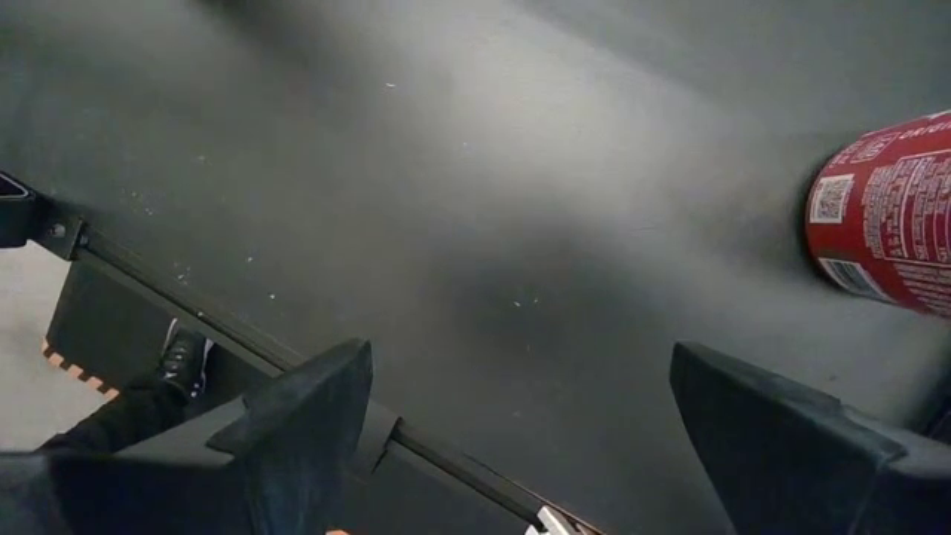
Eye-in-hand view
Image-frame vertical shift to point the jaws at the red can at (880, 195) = up
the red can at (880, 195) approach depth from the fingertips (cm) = 5
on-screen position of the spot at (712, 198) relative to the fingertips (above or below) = above
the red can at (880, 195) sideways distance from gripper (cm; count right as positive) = +11
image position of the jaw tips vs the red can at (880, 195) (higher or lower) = lower
